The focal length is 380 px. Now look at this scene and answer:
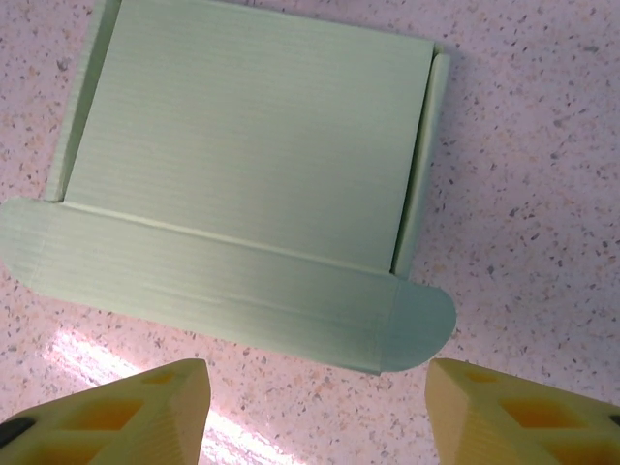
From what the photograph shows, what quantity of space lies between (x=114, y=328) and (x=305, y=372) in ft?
0.332

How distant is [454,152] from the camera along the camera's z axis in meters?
0.196

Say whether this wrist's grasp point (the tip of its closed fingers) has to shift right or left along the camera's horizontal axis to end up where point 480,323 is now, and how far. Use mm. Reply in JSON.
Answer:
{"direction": "right", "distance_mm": 83}

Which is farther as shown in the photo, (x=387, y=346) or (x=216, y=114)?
(x=216, y=114)

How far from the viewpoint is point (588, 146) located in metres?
0.193

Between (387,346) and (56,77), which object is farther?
(56,77)

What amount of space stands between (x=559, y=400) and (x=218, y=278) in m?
0.123

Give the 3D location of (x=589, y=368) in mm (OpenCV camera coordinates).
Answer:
(137, 65, 185)

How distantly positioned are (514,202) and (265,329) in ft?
0.458

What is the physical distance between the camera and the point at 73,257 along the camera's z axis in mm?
160

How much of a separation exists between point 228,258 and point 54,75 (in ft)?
0.504

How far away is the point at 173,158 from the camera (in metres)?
0.173

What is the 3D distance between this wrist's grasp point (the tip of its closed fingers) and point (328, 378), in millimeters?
103

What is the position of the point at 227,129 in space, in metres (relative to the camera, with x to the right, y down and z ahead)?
(-0.039, -0.050, 0.175)

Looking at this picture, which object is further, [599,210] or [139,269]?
[599,210]

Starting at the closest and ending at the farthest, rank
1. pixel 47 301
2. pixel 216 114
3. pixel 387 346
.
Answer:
pixel 387 346 → pixel 216 114 → pixel 47 301

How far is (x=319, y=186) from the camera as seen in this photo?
0.173m

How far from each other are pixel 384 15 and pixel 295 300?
16.0 centimetres

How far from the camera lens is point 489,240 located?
192 millimetres

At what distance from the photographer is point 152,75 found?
0.581 feet

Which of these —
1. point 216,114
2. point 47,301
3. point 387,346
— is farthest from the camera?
point 47,301

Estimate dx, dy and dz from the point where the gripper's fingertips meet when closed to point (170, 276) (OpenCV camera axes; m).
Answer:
(-0.060, -0.018, 0.065)

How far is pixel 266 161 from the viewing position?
0.174m

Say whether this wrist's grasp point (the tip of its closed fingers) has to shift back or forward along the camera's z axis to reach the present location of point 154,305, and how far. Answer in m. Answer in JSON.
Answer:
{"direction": "forward", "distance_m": 0.064}

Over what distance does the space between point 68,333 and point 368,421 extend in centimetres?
16.1

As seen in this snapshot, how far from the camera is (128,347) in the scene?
0.638 ft

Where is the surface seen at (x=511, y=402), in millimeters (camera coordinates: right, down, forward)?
(37, 31, 70)
